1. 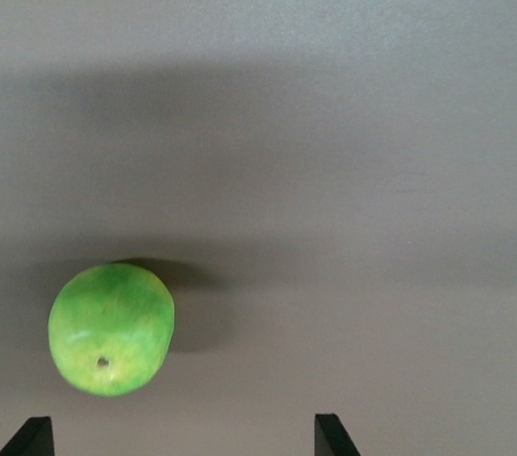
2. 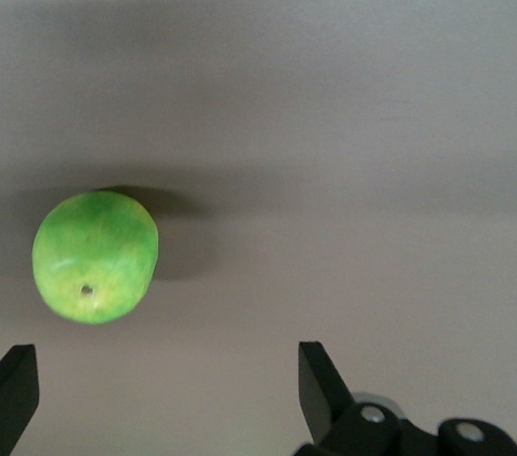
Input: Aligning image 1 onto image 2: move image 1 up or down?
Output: Up.
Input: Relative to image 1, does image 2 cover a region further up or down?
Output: Down.
